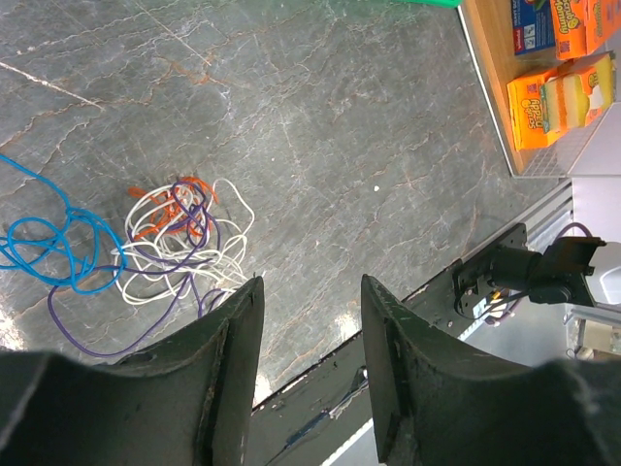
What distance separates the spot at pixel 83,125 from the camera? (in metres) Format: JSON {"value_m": 0.258}
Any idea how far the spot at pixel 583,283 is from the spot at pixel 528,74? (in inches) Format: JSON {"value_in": 12.1}
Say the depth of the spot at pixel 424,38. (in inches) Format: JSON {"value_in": 17.6}
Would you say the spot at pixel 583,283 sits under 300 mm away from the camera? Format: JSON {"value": false}
